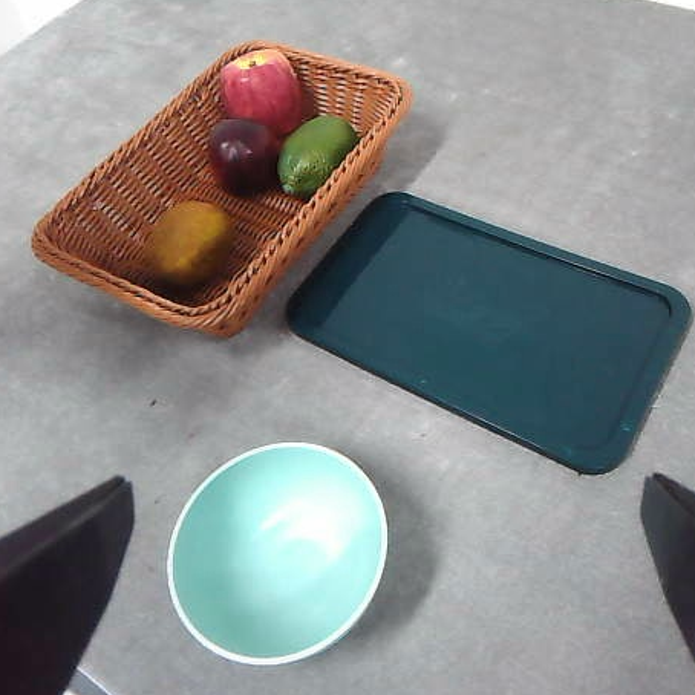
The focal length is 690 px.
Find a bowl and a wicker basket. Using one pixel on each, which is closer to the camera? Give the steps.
Bowl: pixel (279, 551), depth: about 43.0 cm
Wicker basket: pixel (115, 196), depth: about 56.9 cm
Depths: 43.0 < 56.9
Closer: bowl
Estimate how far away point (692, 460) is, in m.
0.436
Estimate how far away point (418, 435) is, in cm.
46.6
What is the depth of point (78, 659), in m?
0.107
